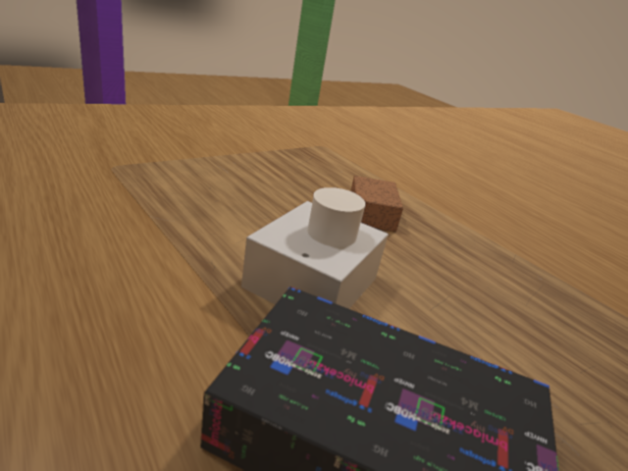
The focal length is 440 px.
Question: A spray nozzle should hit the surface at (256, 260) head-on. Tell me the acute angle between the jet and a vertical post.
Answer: 90 deg

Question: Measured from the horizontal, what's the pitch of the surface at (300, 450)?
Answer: 90 deg

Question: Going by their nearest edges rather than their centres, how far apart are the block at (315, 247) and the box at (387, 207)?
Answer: 59 mm

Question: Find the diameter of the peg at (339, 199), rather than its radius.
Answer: 31 mm

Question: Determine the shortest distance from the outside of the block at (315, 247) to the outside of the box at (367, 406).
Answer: 16 mm

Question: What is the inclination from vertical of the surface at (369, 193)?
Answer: 90 deg

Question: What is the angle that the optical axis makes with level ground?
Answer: 29 deg

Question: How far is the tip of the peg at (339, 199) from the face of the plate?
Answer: 24 mm

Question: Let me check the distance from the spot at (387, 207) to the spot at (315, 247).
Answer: 122 mm

